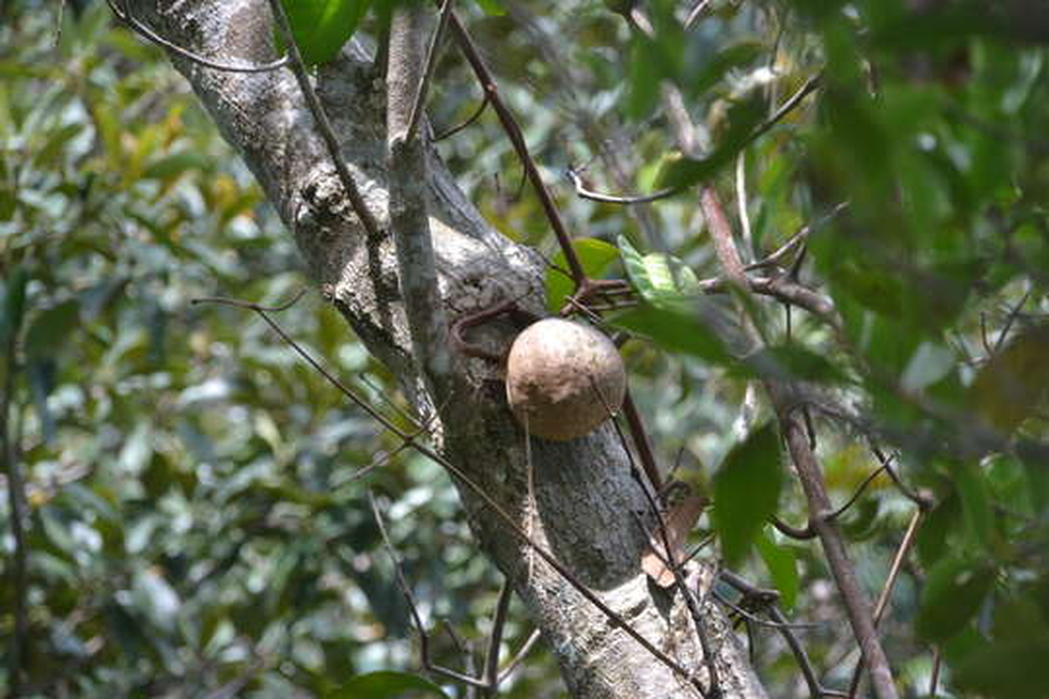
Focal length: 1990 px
The sunlit leaf at (746, 492) has a width of 0.04 metres.
The round brown fruit at (564, 379) has a width of 0.08 metres.
The real-world length of the sunlit leaf at (746, 492) comes to approximately 0.08 metres.
From the lens, the thin twig at (519, 146) is about 1.47 metres away.
Of the round brown fruit at (564, 379) and the sunlit leaf at (746, 492), the one sitting further away is the round brown fruit.
